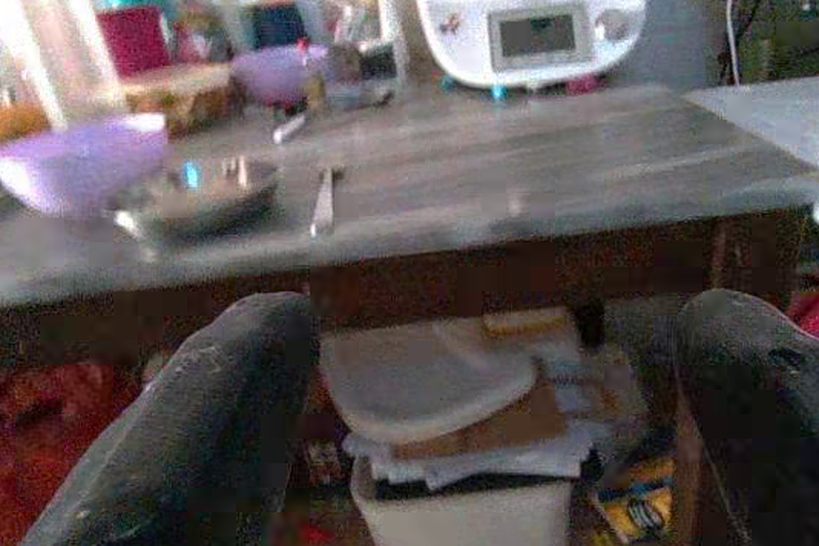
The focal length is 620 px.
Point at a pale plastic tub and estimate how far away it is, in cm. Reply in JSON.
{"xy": [509, 532], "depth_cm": 90.7}
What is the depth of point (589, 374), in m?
0.983
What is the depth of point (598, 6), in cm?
75.0
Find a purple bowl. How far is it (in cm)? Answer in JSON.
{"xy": [270, 75], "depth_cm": 83.3}
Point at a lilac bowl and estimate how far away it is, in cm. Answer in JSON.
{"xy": [77, 172], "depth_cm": 48.6}
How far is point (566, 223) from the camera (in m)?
0.427
